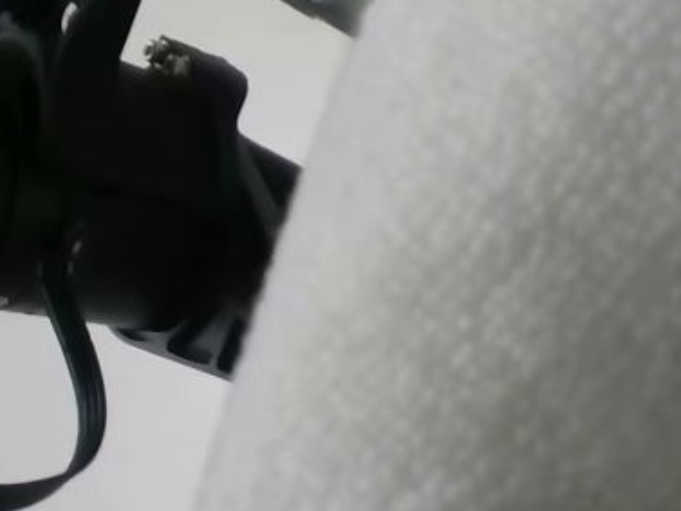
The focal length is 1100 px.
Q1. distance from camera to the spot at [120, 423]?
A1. 48.1 centimetres

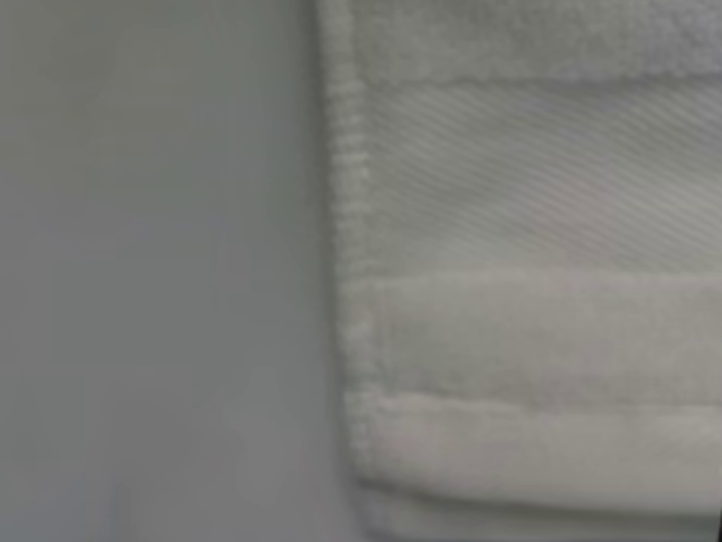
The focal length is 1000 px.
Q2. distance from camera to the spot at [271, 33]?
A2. 14.6 centimetres

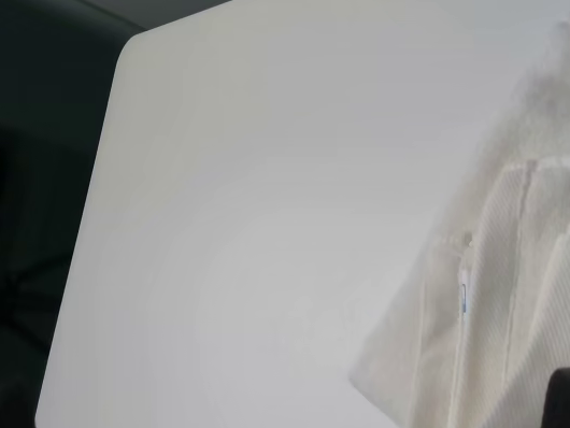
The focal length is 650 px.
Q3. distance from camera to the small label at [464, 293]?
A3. 29.6 centimetres

